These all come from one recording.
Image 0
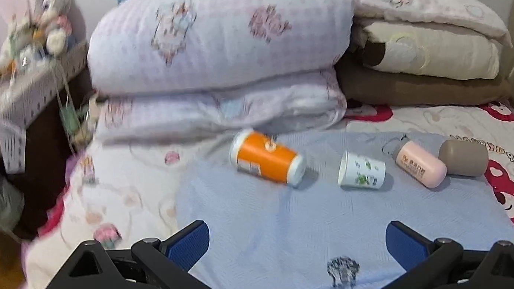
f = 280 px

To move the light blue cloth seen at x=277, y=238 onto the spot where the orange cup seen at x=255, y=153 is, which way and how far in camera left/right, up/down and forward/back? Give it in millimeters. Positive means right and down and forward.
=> -46, -143, 68
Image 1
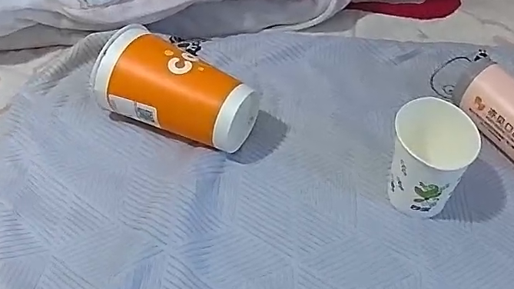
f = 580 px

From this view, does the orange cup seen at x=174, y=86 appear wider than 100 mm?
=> Nope.
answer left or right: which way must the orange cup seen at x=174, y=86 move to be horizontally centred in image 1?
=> right
